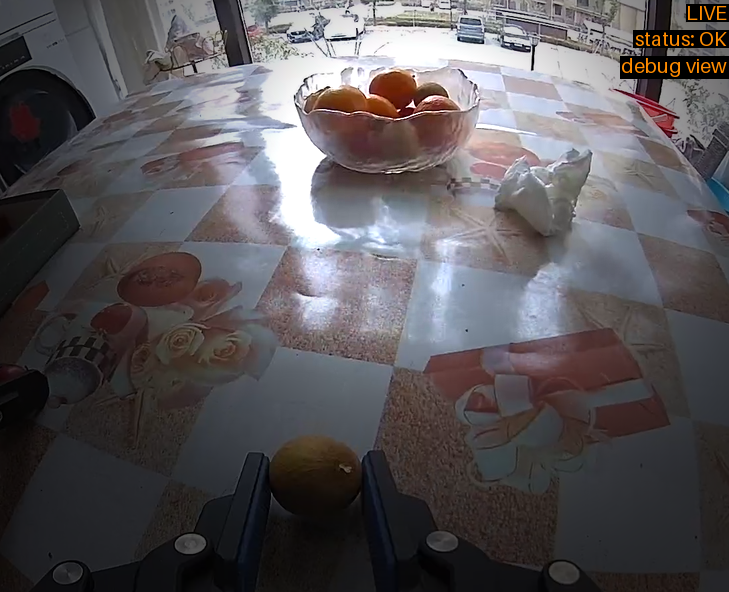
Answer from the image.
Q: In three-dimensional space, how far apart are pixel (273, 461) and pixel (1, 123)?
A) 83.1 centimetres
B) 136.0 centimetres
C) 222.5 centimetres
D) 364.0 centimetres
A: B) 136.0 centimetres
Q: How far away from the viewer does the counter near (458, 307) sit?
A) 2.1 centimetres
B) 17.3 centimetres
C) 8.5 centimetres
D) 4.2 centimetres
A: B) 17.3 centimetres
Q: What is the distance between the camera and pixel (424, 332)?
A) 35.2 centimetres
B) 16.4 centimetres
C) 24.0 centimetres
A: B) 16.4 centimetres
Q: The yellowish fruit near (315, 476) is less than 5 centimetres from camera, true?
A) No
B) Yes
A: A) No
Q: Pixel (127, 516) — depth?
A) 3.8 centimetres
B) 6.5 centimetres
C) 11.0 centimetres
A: C) 11.0 centimetres
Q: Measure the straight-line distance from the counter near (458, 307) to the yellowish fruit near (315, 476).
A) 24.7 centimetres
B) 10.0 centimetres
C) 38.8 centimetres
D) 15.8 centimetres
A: B) 10.0 centimetres
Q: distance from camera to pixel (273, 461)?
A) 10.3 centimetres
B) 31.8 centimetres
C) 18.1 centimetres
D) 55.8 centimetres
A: A) 10.3 centimetres
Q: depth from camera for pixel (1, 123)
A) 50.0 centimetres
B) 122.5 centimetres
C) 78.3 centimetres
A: C) 78.3 centimetres
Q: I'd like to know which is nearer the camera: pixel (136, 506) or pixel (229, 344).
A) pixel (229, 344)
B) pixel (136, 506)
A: B) pixel (136, 506)
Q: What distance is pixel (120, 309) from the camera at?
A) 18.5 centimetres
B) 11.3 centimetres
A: A) 18.5 centimetres
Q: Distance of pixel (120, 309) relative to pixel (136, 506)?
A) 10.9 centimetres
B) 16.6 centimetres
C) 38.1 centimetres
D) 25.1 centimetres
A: A) 10.9 centimetres
